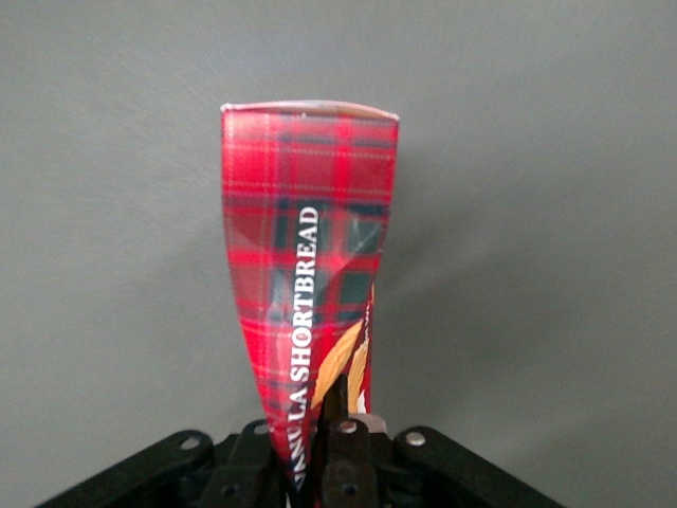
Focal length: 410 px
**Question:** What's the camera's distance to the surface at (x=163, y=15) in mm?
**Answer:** 199 millimetres

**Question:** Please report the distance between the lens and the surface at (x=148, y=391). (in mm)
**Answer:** 238 millimetres

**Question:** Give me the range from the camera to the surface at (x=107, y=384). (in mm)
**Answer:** 235 millimetres

